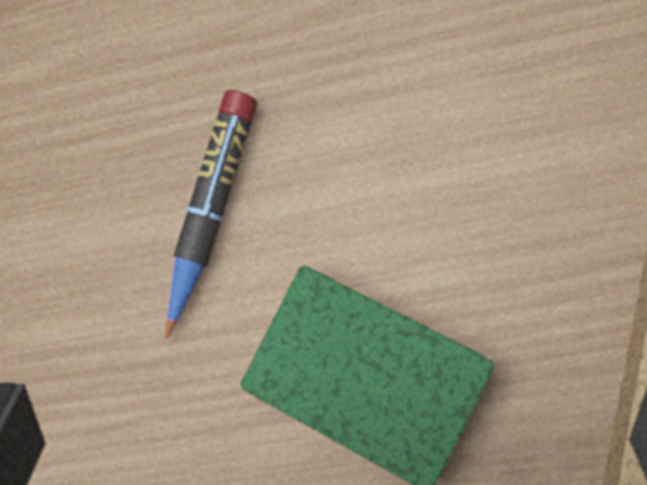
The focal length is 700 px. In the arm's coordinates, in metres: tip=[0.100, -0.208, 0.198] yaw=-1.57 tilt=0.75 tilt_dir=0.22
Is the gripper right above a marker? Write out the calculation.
Marker: pixel (209, 197)
Spot straight below the gripper: (417, 376)
Gap right in the picture ≈ -0.092 m
Gap up in the picture ≈ 0.077 m
Picture right, in the arm's axes = (cos(yaw), sin(yaw)) = (cos(-1.57), sin(-1.57)) = (0.001, -1.000)
Picture up, in the arm's axes = (-sin(yaw), cos(yaw)) = (1.000, 0.001)
Move = gap right × picture right + gap up × picture up = -0.092 × (0.001, -1.000) + 0.077 × (1.000, 0.001) = (0.077, 0.092) m
New position = tip + move = (0.100, -0.208) + (0.077, 0.092) = (0.177, -0.116) m
Length of the move = √(0.077² + 0.092²) = 0.120 m
Lined up (within 0.02 m)? 0.120 ≥ 0.02, so no
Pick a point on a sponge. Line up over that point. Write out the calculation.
Sponge: pixel (368, 378)
Spot straight below the gripper: (417, 376)
Gap right in the picture ≈ -0.019 m
Gap up in the picture ≈ -0.001 m
Picture right, in the arm's axes = (cos(yaw), sin(yaw)) = (cos(-1.57), sin(-1.57)) = (0.001, -1.000)
Picture up, in the arm's axes = (-sin(yaw), cos(yaw)) = (1.000, 0.001)
Move = gap right × picture right + gap up × picture up = -0.019 × (0.001, -1.000) + (-0.001) × (1.000, 0.001) = (-0.001, 0.019) m
New position = tip + move = (0.100, -0.208) + (-0.001, 0.019) = (0.099, -0.189) m
Length of the move = √((-0.001)² + 0.019²) = 0.019 m
Lined up before moving (within 0.02 m)? 0.019 < 0.02, so yes
